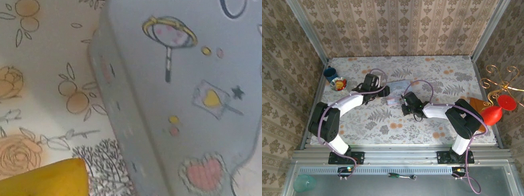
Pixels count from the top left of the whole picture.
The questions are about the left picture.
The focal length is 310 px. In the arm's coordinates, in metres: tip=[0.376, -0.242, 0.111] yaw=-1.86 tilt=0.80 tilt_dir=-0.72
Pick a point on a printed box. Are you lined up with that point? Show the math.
Printed box: pixel (247, 67)
Where the gripper would land if lowered straight down: (155, 167)
Error right in the picture ≈ 0.041 m
Error up in the picture ≈ 0.039 m
Picture right, in the arm's axes = (cos(yaw), sin(yaw)) = (cos(-1.86), sin(-1.86)) = (-0.285, -0.958)
Picture up, in the arm's axes = (-sin(yaw), cos(yaw)) = (0.958, -0.285)
Move = error right × picture right + error up × picture up = 0.041 × (-0.285, -0.958) + 0.039 × (0.958, -0.285) = (0.026, -0.050) m
Goal = tip + move = (0.376, -0.242) + (0.026, -0.050) = (0.402, -0.292) m
Distance to move = √(0.026² + (-0.050)²) = 0.056 m
Lined up (within 0.02 m)? 0.056 ≥ 0.02, so no
